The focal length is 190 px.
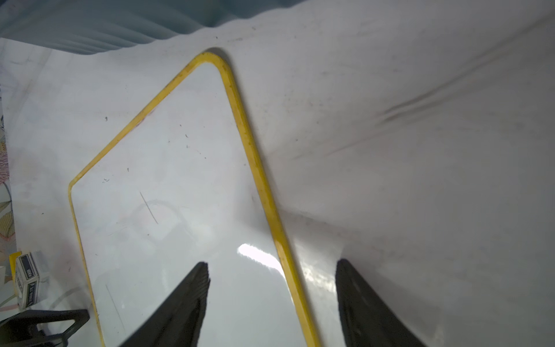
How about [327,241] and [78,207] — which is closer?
[327,241]

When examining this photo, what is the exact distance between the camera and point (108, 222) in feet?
0.700

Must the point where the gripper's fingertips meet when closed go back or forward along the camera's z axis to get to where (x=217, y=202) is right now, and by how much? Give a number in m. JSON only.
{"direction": "forward", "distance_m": 0.040}

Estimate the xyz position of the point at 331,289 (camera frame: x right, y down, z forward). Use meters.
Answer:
(0.033, 0.061, 0.104)

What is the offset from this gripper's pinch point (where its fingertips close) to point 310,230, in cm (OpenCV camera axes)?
(2.1, -1.8, 1.2)

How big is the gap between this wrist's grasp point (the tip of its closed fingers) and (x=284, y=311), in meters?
0.040

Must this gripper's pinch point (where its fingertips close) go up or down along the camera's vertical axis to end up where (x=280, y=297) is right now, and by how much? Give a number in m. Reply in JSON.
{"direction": "down", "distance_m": 0.024}

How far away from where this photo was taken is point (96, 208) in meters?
0.225

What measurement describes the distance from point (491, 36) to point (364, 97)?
0.138 feet

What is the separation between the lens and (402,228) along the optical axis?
0.283ft

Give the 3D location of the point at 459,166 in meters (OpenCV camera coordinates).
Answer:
(0.073, 0.000, 0.075)

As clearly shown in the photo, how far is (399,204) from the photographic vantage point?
8.6 cm

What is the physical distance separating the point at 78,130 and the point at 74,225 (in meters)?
0.126

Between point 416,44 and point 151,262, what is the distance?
0.236m

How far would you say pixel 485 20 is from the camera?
6.8cm

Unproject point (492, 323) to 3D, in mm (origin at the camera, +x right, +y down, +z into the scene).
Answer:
(86, 56, 75)

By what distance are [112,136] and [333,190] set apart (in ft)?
0.710

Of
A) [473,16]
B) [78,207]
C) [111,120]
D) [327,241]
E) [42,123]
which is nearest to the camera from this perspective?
[473,16]

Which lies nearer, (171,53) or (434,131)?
(434,131)

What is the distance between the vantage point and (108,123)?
7.71 inches

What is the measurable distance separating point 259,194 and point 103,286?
0.259 meters

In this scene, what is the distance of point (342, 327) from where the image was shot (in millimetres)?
101

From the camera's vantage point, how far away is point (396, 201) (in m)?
0.087

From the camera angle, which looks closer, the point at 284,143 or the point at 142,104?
the point at 284,143

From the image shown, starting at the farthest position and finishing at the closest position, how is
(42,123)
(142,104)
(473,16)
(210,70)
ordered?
(42,123) → (142,104) → (210,70) → (473,16)

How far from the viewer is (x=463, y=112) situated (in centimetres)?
7.3

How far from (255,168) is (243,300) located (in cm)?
8.7
